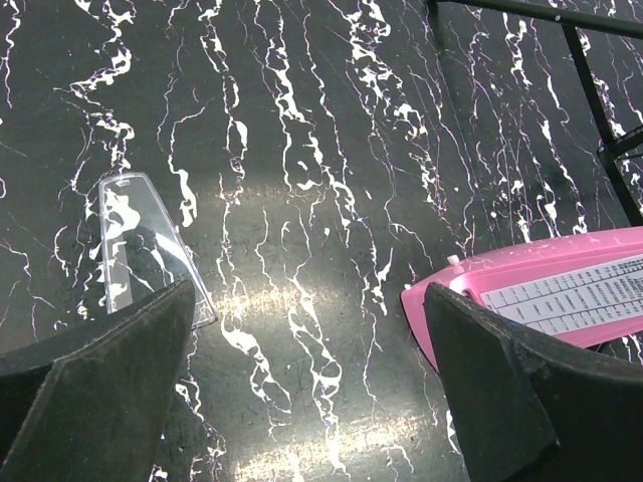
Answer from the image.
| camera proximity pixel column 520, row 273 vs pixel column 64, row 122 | Pixel column 520, row 273 |
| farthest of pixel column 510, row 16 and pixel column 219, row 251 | Pixel column 510, row 16 |
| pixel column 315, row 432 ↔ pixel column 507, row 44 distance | 519 millimeters |
